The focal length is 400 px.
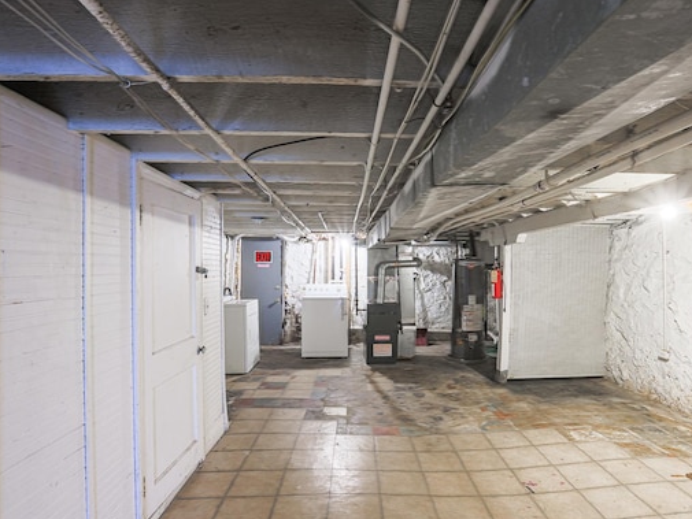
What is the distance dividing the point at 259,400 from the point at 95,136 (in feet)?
10.1

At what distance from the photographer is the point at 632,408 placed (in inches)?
144

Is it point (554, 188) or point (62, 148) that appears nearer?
point (62, 148)

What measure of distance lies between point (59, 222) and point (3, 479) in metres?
0.87

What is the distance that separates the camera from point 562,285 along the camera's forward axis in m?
4.67

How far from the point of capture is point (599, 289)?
182 inches

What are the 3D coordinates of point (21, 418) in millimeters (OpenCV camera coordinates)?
(-1053, 520, 1350)

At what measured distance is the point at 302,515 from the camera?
2.21 m

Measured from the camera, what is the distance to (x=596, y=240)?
15.1 feet

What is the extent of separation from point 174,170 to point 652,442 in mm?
4032

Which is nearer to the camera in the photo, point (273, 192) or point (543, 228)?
point (273, 192)

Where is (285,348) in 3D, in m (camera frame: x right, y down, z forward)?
(-1.00, 1.52, 6.75)

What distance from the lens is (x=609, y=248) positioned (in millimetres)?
4612

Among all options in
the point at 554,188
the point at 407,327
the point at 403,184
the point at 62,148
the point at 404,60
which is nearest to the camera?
the point at 404,60

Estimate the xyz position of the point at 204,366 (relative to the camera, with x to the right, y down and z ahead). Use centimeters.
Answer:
(-104, 80, 301)

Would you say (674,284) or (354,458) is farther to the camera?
(674,284)

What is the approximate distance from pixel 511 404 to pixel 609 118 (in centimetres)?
362

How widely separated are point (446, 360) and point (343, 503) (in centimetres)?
376

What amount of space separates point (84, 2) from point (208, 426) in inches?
115

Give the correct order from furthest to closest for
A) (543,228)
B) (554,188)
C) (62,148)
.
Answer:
(543,228), (554,188), (62,148)

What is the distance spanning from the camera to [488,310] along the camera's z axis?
638 centimetres

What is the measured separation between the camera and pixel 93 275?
5.78ft

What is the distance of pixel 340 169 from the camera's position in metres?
2.54
